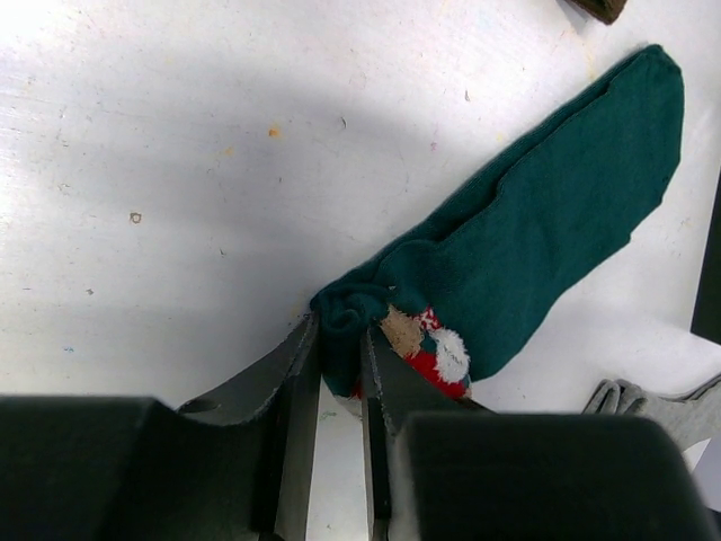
If the robot pushed the grey sock at pixel (690,417) sideways toward the dark teal fabric sock at pixel (559,202), would it push to the right or left, as seen by the camera?
Left
In which direction, rightward or leftward from the camera, would a sideways sweep of the dark teal fabric sock at pixel (559,202) bring it into contact with the grey sock at pixel (690,417)?
Rightward
Suppose the picture is drawn on a screen starting at its top row. Which shows up first, the dark teal fabric sock at pixel (559,202) or the grey sock at pixel (690,417)?
The dark teal fabric sock
A time-of-flight sensor at the camera times light round trips. Which gives the shorter round trip: the grey sock at pixel (690,417) or the dark teal fabric sock at pixel (559,202)?
The dark teal fabric sock
Which direction should the grey sock at pixel (690,417) be pushed, away from the camera or toward the camera, so it ends up the same distance from the lens as the dark teal fabric sock at pixel (559,202)?
Toward the camera
